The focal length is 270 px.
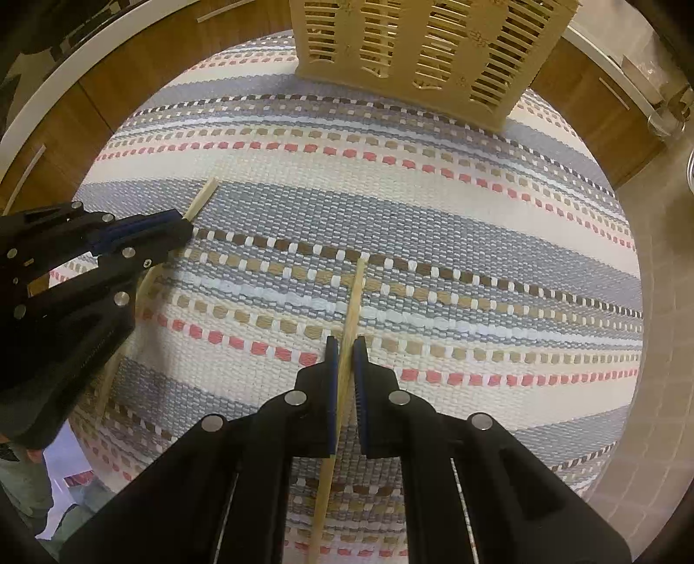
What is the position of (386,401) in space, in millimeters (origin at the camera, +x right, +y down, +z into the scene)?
(12, 35, 74)

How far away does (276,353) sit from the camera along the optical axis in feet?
0.43

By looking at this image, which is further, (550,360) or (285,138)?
(285,138)

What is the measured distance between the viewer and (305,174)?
156mm

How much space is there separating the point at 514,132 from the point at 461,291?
0.17 meters

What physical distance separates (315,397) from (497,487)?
0.06m

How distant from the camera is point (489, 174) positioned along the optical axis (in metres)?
0.16

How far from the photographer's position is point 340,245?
5.72 inches

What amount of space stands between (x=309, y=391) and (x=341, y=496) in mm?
91

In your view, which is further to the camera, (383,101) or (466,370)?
(383,101)

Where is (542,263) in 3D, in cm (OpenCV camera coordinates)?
(13.5, -1.4, 14.7)

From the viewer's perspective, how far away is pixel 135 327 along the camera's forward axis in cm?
13.0

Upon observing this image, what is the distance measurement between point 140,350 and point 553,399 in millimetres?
270

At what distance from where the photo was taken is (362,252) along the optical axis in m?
0.14

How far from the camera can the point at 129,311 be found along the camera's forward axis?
0.265 feet

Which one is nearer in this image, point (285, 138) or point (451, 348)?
point (451, 348)

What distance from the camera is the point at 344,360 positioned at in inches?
5.10
